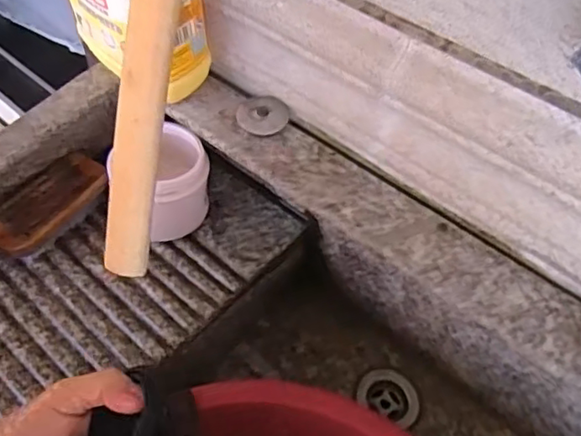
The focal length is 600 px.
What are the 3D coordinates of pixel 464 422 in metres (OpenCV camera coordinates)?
(0.162, 0.194, 0.645)

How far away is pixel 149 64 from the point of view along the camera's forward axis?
0.869ft

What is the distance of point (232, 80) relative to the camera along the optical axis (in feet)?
1.886

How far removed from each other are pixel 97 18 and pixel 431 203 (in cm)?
32.4

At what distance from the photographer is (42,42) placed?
131.2 centimetres

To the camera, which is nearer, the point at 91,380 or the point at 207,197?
the point at 91,380

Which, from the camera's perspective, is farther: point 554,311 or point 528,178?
point 554,311

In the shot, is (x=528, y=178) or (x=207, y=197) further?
(x=207, y=197)

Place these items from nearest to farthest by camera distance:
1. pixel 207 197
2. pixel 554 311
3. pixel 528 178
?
1. pixel 528 178
2. pixel 554 311
3. pixel 207 197

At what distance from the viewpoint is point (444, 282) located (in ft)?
1.591

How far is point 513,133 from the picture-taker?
404mm

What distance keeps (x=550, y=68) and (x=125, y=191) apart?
25.5 cm

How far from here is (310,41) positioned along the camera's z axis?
0.465 metres

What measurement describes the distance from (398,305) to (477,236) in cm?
14.8

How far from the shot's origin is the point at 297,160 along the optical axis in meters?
0.541

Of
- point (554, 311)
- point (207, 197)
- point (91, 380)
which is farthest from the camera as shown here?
point (207, 197)

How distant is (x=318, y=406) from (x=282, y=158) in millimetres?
206

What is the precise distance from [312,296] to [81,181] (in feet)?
0.940

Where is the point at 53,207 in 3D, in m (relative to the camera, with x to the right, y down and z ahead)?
(-0.229, -0.010, 0.555)

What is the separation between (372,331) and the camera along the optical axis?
2.263ft

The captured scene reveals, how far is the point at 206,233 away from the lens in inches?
23.65

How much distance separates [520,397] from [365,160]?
0.260 meters

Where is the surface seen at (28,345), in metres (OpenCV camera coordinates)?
(-0.224, 0.108, 0.498)
